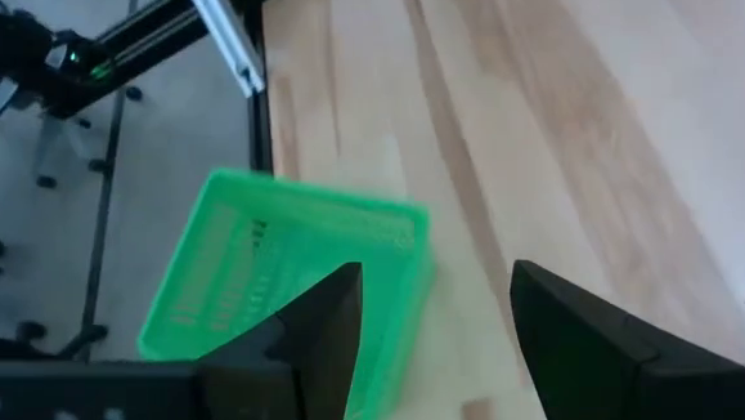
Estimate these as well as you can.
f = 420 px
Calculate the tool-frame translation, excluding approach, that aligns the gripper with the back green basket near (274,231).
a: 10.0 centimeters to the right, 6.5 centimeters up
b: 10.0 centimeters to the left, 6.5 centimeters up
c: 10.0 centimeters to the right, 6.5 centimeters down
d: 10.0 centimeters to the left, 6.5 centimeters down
d

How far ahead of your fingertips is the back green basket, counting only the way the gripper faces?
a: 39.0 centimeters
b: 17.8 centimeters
b

